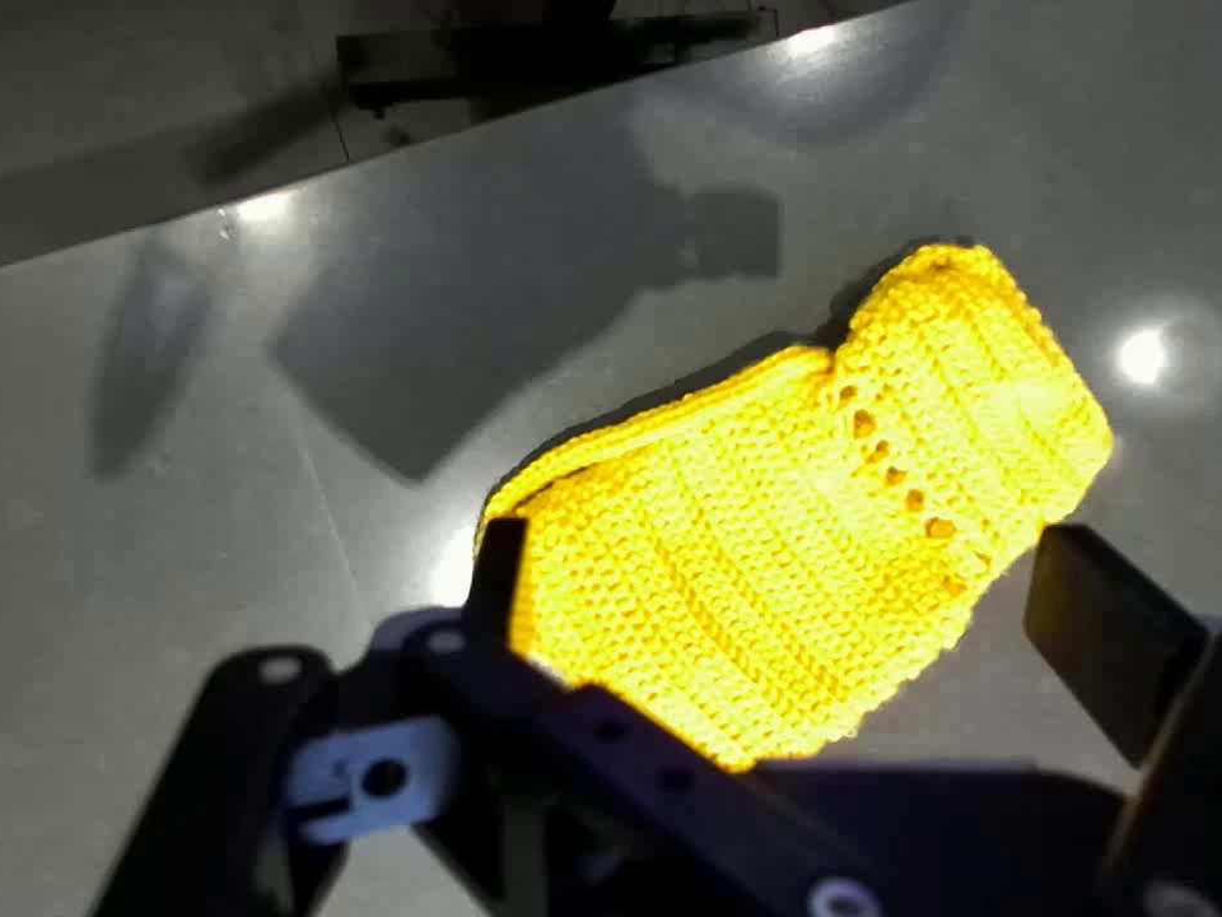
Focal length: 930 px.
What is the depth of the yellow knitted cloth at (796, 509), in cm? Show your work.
Physical size ~ 16.2 cm
Opposite edges: (727, 381), (895, 690)
Size in pixels = sqrt((895 - 727)**2 + (690 - 381)**2) = 352 px
Distance from the camera = focal length * physical size / size in pixels = 930 * 16.2 / 352 = 42.8 cm
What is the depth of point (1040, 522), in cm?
43.3
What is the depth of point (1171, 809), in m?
0.08
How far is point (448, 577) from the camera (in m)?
0.42
